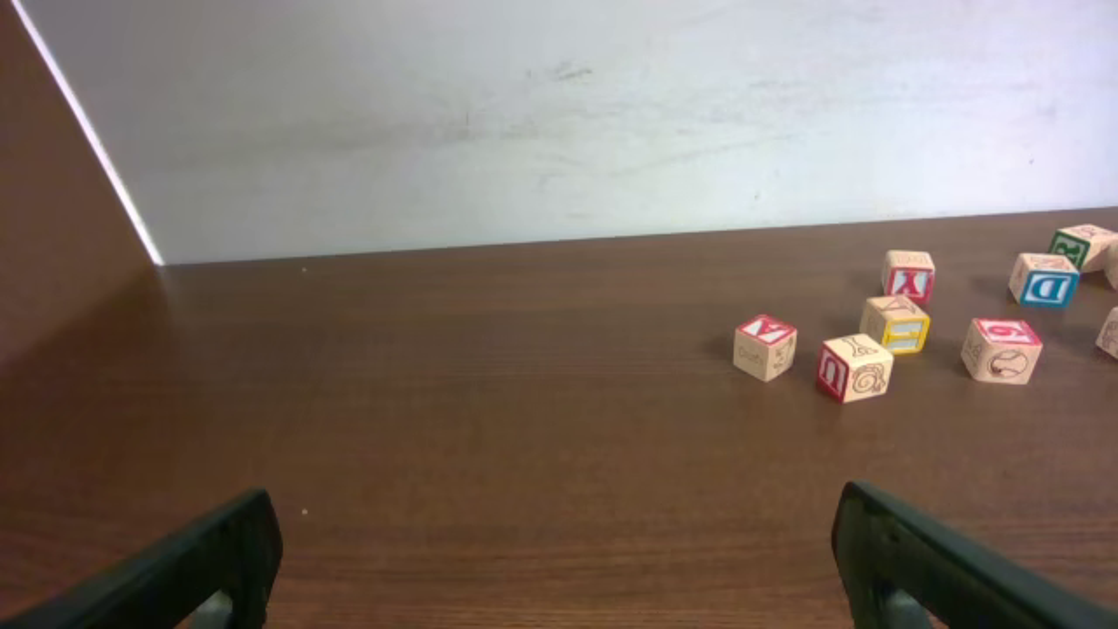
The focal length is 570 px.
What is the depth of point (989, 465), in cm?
30.6
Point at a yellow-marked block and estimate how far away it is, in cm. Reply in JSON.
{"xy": [895, 320], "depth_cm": 38.3}
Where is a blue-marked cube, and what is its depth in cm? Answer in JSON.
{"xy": [1045, 273], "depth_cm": 41.9}
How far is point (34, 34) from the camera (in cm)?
55.5
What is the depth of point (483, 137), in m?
0.584
